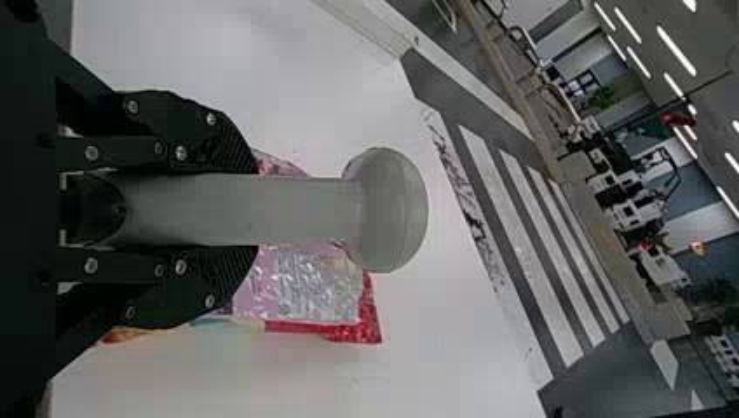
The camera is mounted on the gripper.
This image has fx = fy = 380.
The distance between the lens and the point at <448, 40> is 518 centimetres.
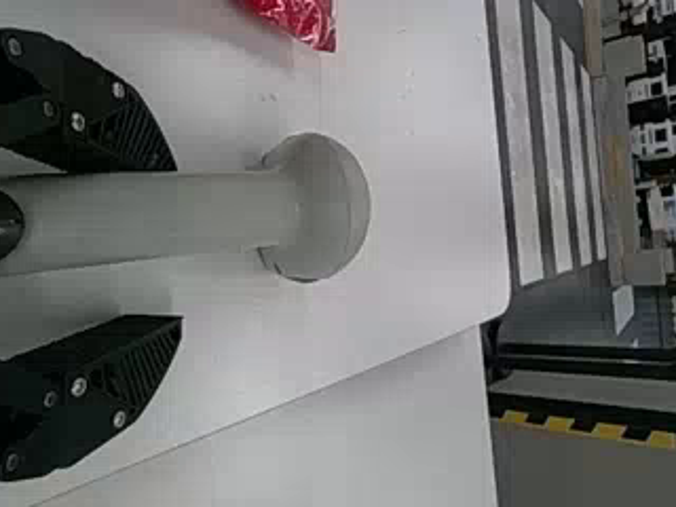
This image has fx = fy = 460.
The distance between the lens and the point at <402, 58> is 39 centimetres.
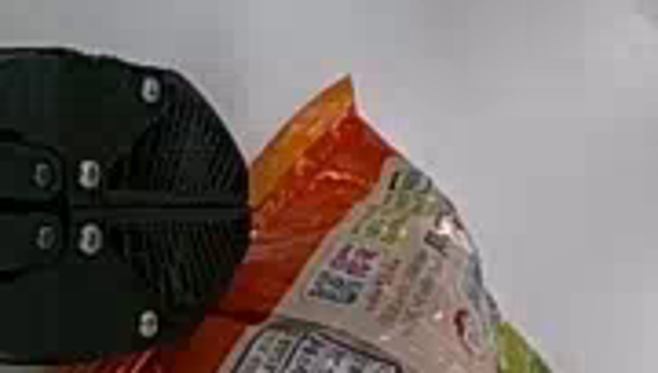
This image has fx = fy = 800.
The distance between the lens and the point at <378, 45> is 34 centimetres.
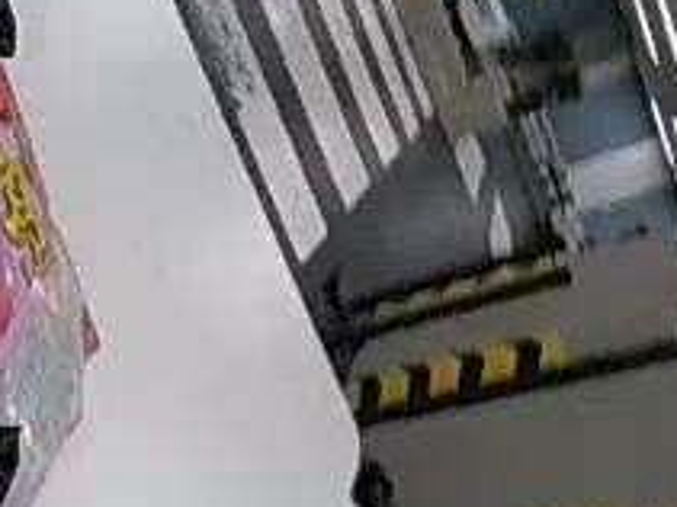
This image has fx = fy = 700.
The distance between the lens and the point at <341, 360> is 264 centimetres.
